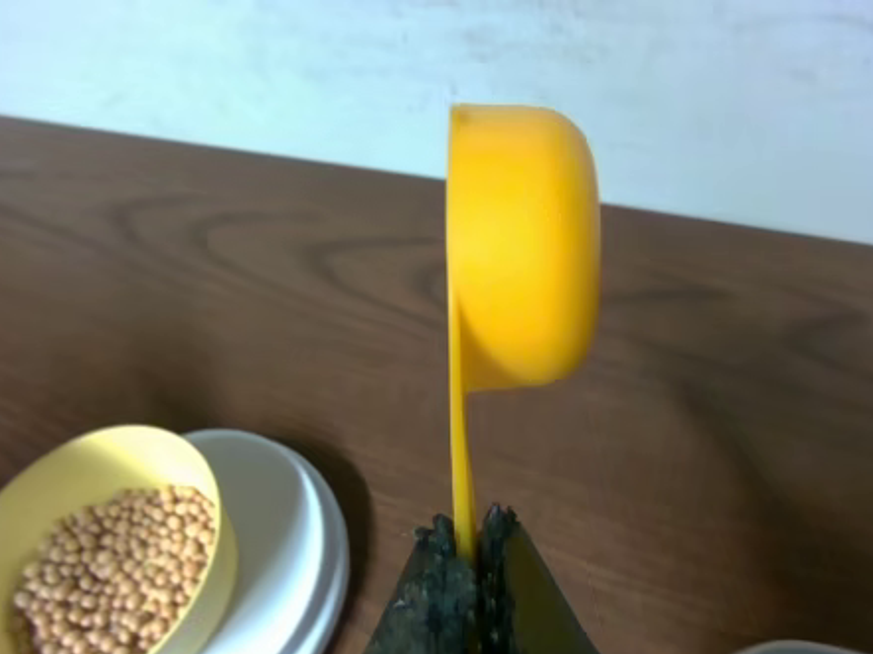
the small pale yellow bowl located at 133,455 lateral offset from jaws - 15 cm left
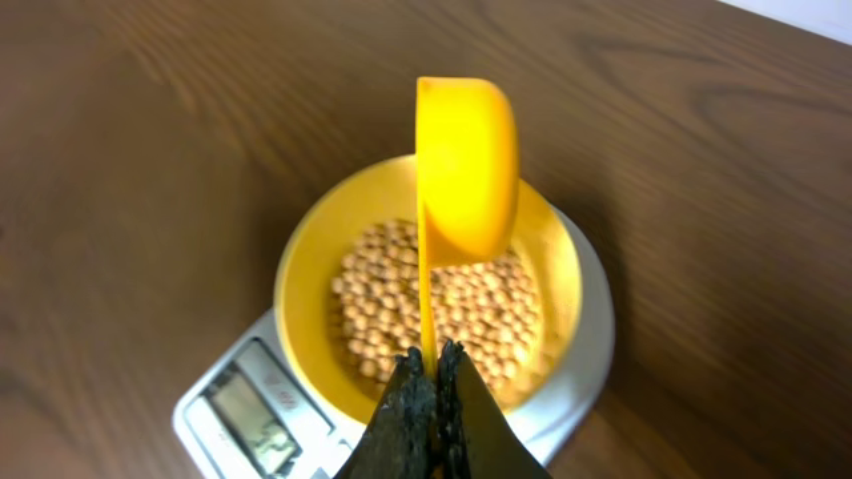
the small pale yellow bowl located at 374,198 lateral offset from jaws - 2 cm left
